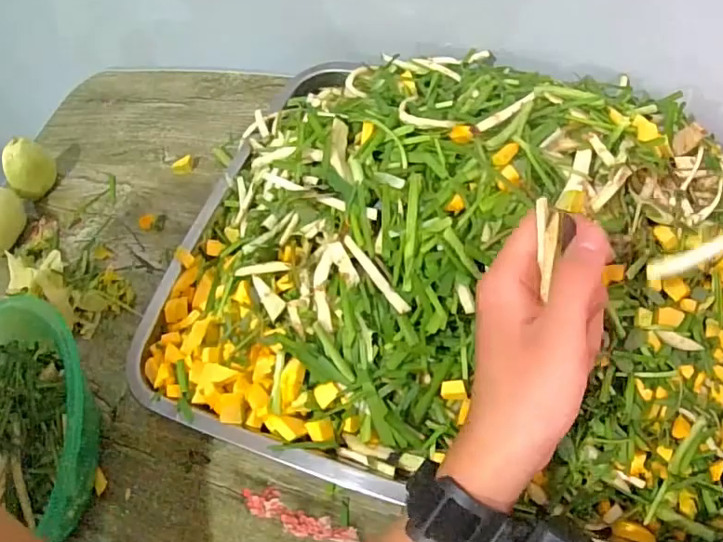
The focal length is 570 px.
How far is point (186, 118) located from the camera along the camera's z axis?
61.4cm

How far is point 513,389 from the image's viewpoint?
0.247 m

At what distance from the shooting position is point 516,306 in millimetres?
257

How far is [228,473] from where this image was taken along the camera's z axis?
1.302ft

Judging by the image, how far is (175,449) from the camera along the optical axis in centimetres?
41.5

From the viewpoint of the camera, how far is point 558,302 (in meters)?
0.245

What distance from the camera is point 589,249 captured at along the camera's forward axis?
0.819 feet

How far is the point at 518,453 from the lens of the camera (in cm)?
24.6

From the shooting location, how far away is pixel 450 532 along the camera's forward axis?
0.246 metres
